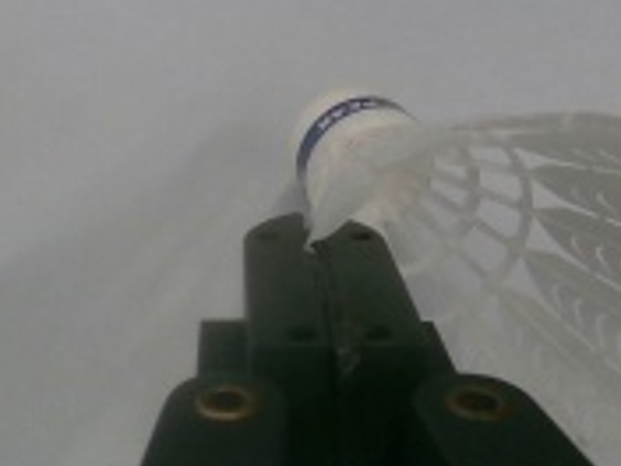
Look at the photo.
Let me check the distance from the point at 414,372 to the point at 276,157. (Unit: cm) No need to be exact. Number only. 10
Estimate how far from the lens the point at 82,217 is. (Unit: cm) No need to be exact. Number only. 15
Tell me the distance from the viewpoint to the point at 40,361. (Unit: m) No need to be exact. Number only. 0.13
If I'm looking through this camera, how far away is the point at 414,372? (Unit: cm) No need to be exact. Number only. 8
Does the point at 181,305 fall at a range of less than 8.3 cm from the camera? No.
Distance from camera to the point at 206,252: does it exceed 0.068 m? Yes.
